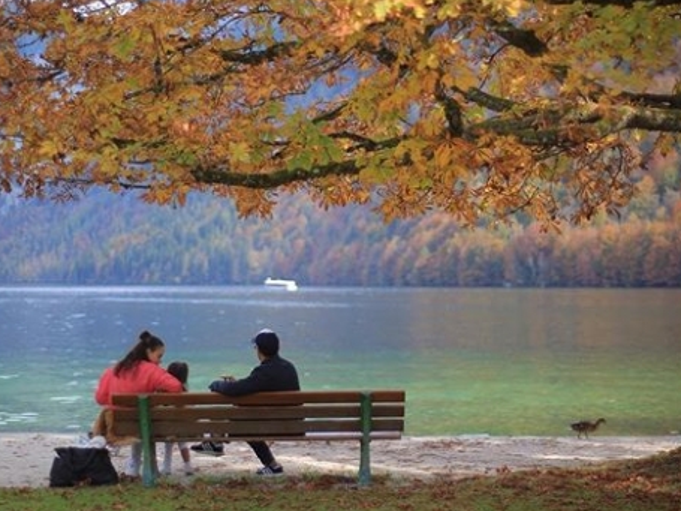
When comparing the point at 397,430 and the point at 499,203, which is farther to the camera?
the point at 499,203

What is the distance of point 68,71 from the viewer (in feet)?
49.3

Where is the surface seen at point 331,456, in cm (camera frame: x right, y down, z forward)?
(-11, 257, 1742)

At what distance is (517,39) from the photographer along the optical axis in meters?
13.4

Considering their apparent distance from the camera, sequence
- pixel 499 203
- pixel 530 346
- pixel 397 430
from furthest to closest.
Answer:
pixel 530 346, pixel 499 203, pixel 397 430

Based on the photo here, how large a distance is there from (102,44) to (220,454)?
5762 mm

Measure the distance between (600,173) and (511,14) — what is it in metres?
6.88

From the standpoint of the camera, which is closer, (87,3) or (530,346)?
(87,3)

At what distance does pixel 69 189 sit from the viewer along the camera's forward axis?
55.9 feet

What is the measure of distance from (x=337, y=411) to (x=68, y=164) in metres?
3.78

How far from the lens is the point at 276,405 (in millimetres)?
13959

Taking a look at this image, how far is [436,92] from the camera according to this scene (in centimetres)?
1265

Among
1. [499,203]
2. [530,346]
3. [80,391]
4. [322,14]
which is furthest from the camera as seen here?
[530,346]

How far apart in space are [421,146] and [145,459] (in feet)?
14.4

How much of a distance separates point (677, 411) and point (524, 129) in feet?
77.9

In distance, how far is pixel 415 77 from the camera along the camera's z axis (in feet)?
36.8

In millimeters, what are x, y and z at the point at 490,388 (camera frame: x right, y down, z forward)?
(4689, 4172, 42464)

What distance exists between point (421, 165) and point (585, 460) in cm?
653

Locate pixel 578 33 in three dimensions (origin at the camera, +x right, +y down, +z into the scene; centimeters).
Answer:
(281, -261, 1592)

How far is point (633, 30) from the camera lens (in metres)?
12.2

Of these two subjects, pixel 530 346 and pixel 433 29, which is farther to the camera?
pixel 530 346

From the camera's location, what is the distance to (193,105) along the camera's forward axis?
13883 millimetres

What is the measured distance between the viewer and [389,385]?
146 ft
